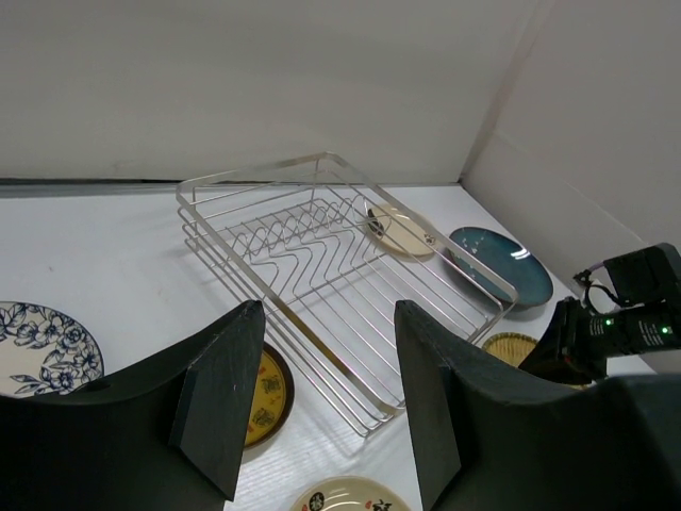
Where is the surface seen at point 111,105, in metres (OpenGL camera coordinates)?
(-0.339, 0.227, -0.601)

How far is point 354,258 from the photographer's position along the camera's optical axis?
0.72m

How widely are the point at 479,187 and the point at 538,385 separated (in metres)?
1.07

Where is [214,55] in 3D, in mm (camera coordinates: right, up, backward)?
(-194, 309, -620)

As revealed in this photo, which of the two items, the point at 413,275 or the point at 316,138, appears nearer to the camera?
the point at 413,275

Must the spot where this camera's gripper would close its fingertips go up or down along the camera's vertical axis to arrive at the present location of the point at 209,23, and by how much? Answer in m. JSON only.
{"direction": "up", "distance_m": 0.356}

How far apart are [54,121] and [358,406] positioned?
570 millimetres

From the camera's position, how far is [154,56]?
0.58 m

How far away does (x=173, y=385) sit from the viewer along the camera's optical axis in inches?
2.96

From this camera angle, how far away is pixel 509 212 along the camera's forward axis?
3.287 ft

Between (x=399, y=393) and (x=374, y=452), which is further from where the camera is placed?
(x=399, y=393)

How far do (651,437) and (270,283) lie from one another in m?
0.60

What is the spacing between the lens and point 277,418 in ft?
1.48

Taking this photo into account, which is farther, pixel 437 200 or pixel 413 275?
pixel 437 200

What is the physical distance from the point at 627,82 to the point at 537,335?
1.614 feet

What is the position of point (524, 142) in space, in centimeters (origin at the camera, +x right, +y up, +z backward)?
(41.3, 27.3, -94.6)

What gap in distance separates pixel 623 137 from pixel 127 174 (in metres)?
0.89

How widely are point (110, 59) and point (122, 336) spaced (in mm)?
378

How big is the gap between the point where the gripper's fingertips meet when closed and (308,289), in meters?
0.48

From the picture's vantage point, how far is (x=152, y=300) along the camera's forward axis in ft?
1.73

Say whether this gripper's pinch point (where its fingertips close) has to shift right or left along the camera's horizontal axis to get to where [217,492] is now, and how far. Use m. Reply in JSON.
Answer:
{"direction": "left", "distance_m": 0.024}

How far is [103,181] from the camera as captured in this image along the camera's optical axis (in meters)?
0.67

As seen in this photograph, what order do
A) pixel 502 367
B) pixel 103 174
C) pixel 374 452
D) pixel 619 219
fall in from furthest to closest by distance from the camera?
pixel 619 219
pixel 103 174
pixel 374 452
pixel 502 367

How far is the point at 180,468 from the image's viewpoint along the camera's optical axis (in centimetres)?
7.7

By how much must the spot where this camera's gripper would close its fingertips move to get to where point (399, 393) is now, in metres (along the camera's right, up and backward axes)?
(0.078, -0.153, -0.385)

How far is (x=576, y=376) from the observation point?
53.3 centimetres

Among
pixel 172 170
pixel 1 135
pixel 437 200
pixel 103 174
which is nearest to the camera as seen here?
pixel 1 135
